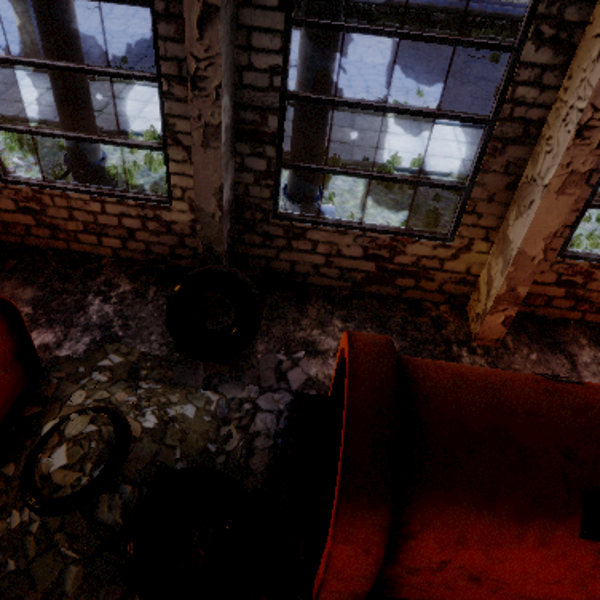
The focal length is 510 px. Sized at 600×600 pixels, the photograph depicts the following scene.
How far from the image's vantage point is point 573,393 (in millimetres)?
5321

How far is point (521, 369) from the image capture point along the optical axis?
322 inches

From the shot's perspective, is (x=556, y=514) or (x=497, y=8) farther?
(x=497, y=8)

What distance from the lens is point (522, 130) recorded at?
6.54 metres

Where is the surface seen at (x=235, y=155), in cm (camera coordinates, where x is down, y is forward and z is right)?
(-213, 727, -95)

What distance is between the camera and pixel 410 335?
27.6ft

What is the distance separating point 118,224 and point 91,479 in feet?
14.0

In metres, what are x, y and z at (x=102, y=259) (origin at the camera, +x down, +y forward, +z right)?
(-0.76, 9.01, -3.49)

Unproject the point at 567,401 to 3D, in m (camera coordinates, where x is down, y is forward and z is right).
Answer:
(0.97, 5.19, 2.63)

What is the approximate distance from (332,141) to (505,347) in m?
7.62

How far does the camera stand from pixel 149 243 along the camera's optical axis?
8699mm

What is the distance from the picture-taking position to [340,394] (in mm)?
6947

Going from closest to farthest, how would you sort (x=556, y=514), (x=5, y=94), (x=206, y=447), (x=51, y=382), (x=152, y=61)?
(x=556, y=514) < (x=206, y=447) < (x=51, y=382) < (x=5, y=94) < (x=152, y=61)

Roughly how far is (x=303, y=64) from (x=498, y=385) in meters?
5.12

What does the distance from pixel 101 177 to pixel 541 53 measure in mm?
7386

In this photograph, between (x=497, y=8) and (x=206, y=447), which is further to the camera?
(x=497, y=8)

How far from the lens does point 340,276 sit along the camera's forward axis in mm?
8779

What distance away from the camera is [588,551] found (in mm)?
4795

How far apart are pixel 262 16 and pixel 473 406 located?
4973mm

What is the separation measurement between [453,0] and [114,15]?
14.2 metres

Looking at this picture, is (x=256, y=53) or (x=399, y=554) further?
(x=256, y=53)

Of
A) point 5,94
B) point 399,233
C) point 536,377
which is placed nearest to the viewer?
point 536,377

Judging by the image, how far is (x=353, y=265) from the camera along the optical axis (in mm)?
8568
